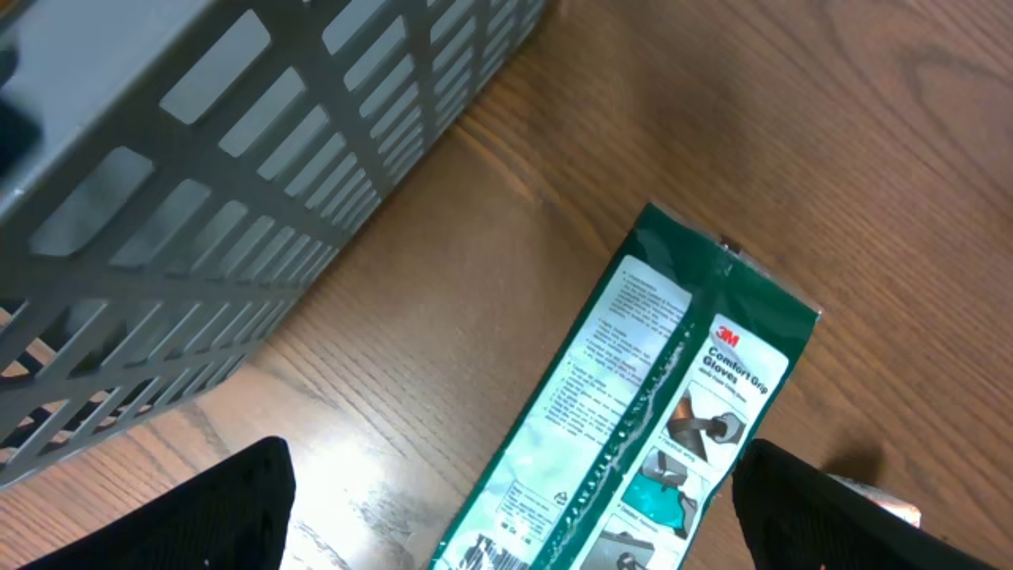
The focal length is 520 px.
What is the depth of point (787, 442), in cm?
33.9
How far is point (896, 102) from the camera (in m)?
0.37
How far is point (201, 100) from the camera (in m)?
0.10
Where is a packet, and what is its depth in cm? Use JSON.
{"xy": [687, 338], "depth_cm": 33.1}
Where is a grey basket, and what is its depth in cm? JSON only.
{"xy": [184, 211], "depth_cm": 12.7}
